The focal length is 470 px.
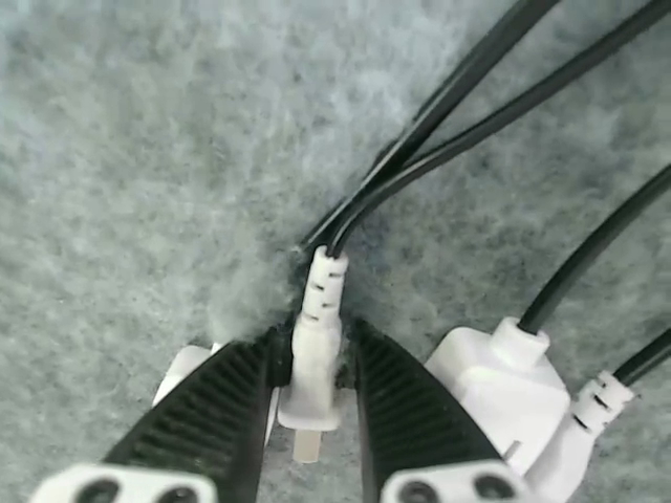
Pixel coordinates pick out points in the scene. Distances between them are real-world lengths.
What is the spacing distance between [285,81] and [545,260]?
67 mm

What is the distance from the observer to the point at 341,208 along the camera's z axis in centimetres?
10.0

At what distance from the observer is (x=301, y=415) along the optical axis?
0.366 feet

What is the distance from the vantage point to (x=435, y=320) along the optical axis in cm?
11.3

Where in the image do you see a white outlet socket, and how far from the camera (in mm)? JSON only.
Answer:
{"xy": [498, 383], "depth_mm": 100}

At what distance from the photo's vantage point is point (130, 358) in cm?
12.2

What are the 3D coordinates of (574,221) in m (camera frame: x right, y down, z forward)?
(0.048, -0.006, 0.100)

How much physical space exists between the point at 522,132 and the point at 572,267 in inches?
1.29

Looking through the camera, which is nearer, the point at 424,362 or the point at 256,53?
the point at 256,53

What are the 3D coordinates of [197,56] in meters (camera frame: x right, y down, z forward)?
(-0.027, -0.036, 0.086)

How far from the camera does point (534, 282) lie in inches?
4.23

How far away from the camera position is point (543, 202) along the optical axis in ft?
0.322

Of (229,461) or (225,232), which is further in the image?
(225,232)

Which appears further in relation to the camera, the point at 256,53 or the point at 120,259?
the point at 120,259

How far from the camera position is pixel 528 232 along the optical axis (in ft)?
0.333

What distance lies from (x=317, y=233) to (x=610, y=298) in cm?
6.9

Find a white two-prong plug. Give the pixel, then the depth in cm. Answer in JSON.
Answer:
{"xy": [312, 362], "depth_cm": 10.6}

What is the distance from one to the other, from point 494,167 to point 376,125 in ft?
0.082

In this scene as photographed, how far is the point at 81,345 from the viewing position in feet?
0.393
